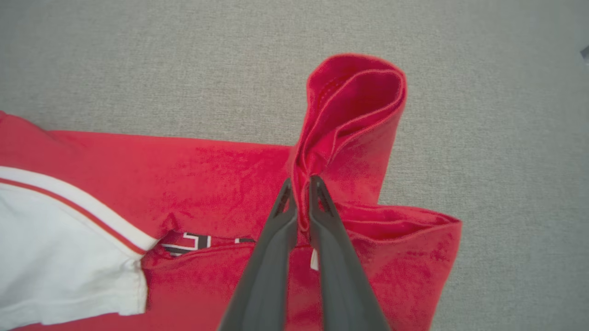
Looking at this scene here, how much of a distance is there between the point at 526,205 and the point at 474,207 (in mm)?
55

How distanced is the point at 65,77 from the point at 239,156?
0.189 meters

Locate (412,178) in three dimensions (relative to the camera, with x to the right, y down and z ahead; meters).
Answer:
(0.103, 0.012, 0.196)

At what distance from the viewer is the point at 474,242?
0.188 meters

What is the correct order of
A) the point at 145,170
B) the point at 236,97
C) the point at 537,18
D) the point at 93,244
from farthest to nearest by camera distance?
the point at 537,18, the point at 236,97, the point at 145,170, the point at 93,244

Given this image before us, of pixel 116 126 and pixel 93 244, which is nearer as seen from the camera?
pixel 93 244

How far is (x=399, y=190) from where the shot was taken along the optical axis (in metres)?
0.193

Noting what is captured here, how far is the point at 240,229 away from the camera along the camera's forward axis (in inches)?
6.68

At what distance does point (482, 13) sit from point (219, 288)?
41.3 cm

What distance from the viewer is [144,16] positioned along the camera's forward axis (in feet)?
0.754

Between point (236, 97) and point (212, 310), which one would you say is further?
point (236, 97)

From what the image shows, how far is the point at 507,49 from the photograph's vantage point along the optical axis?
0.250 metres

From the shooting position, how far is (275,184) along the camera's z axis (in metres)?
0.178

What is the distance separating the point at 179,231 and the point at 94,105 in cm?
14.1

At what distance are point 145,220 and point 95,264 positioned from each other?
0.041 metres

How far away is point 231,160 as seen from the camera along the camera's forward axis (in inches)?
7.24

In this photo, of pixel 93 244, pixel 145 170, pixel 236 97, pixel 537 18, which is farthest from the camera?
pixel 537 18

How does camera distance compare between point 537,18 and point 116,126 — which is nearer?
point 116,126

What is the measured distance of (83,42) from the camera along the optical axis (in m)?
0.217

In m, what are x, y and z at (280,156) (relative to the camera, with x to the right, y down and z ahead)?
(-0.010, -0.006, 0.187)

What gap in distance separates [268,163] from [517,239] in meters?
0.228

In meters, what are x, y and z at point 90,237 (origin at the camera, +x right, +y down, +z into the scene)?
(-0.141, 0.051, 0.152)

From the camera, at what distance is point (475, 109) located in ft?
0.720
